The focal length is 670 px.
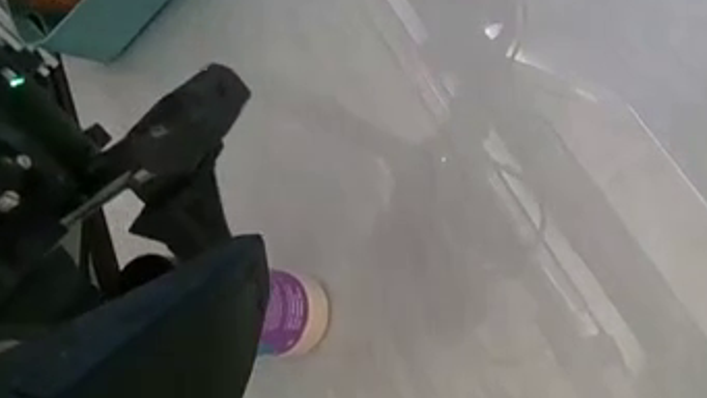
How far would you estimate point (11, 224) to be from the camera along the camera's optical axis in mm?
248

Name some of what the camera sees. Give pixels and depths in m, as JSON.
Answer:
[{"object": "jar", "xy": [287, 314], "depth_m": 0.375}]

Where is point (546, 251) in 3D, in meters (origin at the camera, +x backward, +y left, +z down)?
(-0.330, -0.097, 0.027)

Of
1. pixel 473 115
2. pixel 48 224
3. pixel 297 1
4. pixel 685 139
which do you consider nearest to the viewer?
pixel 48 224

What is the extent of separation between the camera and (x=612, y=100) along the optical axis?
12.74 inches

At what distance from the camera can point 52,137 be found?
10.96 inches

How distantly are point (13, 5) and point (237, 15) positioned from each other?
17.9cm

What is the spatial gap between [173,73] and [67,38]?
77 millimetres

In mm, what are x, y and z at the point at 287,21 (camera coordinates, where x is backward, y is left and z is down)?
(-462, 44, -121)

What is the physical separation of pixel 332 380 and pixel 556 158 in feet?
0.57

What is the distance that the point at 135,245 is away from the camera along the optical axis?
0.50 metres

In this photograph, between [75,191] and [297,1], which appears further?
[297,1]

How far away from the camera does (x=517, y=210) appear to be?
0.34 meters

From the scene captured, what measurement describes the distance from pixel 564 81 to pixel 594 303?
0.12m

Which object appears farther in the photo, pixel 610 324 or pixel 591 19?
pixel 591 19

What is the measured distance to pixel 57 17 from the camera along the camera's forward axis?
1.744 ft

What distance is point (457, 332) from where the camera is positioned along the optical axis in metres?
0.35

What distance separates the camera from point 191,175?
0.887 feet
